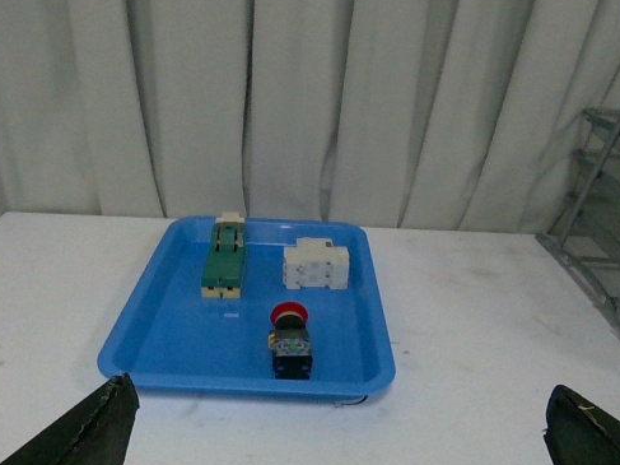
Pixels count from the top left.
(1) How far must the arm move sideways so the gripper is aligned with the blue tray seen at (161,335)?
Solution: The arm's lateral step to align the jaws with the blue tray seen at (161,335) is 13.8cm to the left.
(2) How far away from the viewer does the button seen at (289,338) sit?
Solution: Along the camera's viewing axis, the button seen at (289,338) is 47.2cm out.
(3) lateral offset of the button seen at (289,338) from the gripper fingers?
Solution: The lateral move that lines the hand up with the button seen at (289,338) is 0.6cm to the left.
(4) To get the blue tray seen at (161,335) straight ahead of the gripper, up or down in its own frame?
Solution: In the gripper's own frame, pointing straight at the blue tray seen at (161,335) requires the gripper to move down.
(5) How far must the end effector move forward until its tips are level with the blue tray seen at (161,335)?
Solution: The blue tray seen at (161,335) lies ahead of the gripper tips, along the gripper axis, by 34.4cm.
